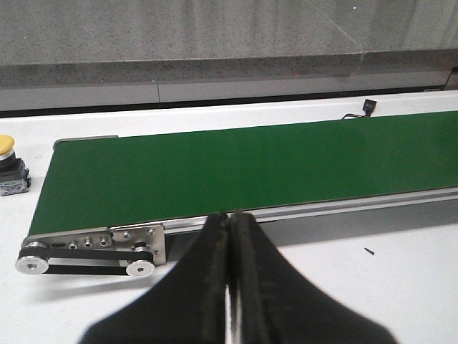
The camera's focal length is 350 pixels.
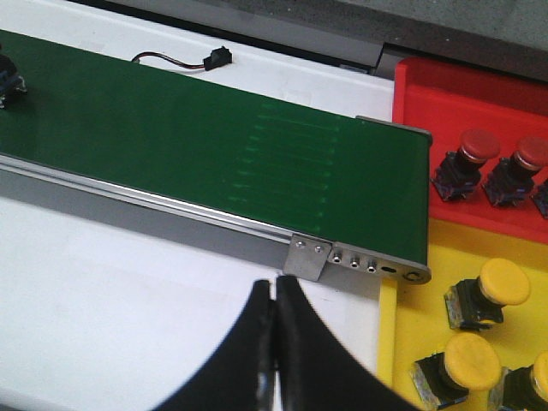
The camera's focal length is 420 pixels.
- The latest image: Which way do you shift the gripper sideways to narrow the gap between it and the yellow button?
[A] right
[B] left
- A
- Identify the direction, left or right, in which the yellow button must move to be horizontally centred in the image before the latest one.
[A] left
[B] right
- B
